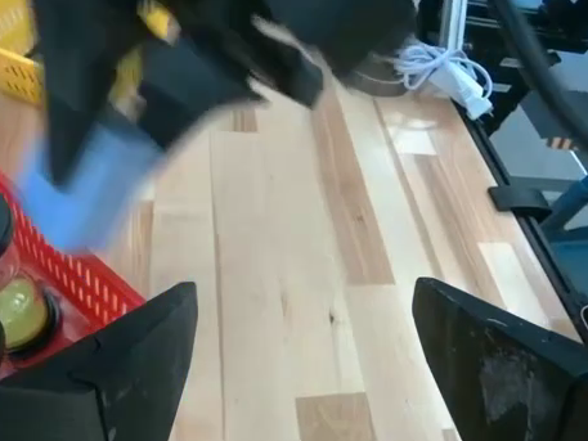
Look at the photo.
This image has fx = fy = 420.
Query: Depth estimate for point (438,243), please.
Result: Approximately 34.8cm.
Query: What's the z-distance of point (278,310) from the camera?
Result: Approximately 28.0cm.
Query: Camera-to-point (368,23) range?
Result: Approximately 12.2cm.
Query: Find the depth of point (430,346).
Result: Approximately 9.9cm.
Query: What's the distance from my viewpoint to point (8,81)?
Result: Approximately 31.4cm.
Query: Work out whether point (422,423) or point (323,102) is the more distant one.
Result: Point (323,102).
Query: Please estimate how far point (323,102) lies from point (438,243).
Result: Approximately 18.0cm.
Query: how far is point (368,23) from point (430,346) in real life
Result: Approximately 9.1cm.
